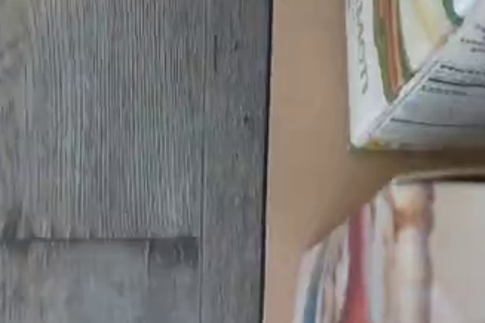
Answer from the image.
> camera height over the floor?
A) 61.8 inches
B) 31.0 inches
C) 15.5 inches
C
